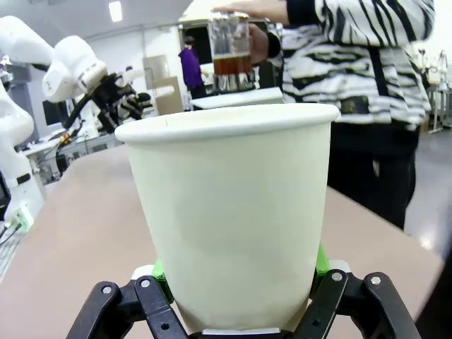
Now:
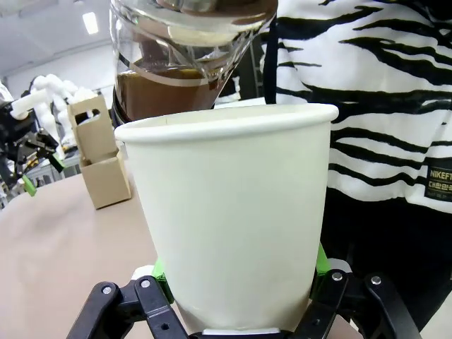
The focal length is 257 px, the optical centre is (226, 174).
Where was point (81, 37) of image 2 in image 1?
[105, 25]
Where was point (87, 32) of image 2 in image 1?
[112, 20]
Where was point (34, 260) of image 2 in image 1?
[131, 189]
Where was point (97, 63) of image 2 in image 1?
[119, 50]
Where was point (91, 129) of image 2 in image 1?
[167, 101]
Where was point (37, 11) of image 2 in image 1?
out of view
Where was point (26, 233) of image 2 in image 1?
[109, 177]
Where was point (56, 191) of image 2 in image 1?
[121, 152]
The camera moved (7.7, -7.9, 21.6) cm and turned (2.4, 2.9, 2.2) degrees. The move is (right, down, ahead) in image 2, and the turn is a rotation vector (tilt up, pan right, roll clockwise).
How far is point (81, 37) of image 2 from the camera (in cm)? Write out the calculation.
In image 1: (105, 25)
Lens distortion: too large to triangulate
Depth ≈ 417.0 cm
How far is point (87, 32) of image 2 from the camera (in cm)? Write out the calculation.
In image 1: (112, 20)
Lens distortion: too large to triangulate
Depth ≈ 399.7 cm
